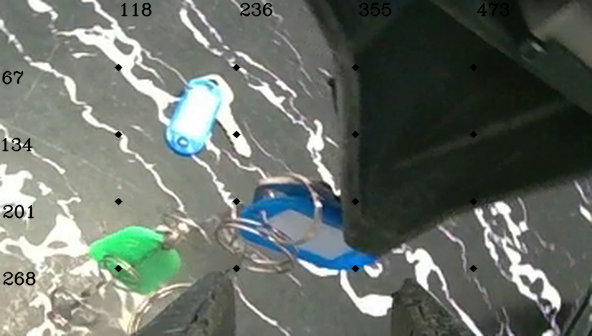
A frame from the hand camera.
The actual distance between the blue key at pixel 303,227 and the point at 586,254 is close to 0.387m.
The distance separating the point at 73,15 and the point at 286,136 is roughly 0.135m.
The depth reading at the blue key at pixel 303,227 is 0.180m.
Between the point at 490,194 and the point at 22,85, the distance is 0.278m.
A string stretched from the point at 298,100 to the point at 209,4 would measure 0.080m.
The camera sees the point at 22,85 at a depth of 0.366m.
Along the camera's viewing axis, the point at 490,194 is 0.161m out.
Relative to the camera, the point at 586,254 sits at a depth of 0.503m.
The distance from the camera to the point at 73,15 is 0.397m.
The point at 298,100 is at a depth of 0.443m.
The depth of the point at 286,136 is 0.427m.
